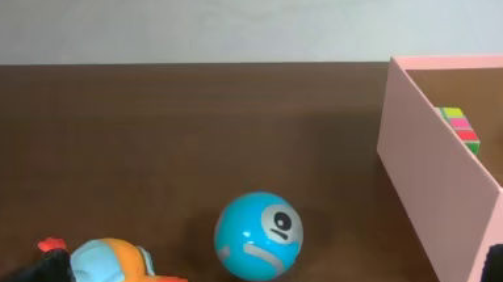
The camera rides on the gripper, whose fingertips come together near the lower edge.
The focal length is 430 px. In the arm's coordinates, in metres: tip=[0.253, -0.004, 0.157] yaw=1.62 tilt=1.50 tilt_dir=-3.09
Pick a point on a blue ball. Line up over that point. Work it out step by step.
Blue ball: pixel (260, 224)
Spot straight below the gripper: below the image
Error right in the image: about -0.012 m
Error up in the image: about 0.129 m
Image right, in the arm's axes = (cos(yaw), sin(yaw)) = (cos(1.62), sin(1.62)) = (-0.049, 0.999)
Image up, in the arm's axes = (-sin(yaw), cos(yaw)) = (-0.999, -0.049)
Move = error right * image right + error up * image up = -0.012 * (-0.049, 0.999) + 0.129 * (-0.999, -0.049) = (-0.128, -0.018) m
New position = tip + move = (0.253, -0.004) + (-0.128, -0.018) = (0.125, -0.022) m
Distance to move = sqrt((-0.128)^2 + (-0.018)^2) = 0.129 m
Lined up to begin with (within 0.02 m)? 0.129 >= 0.02, so no
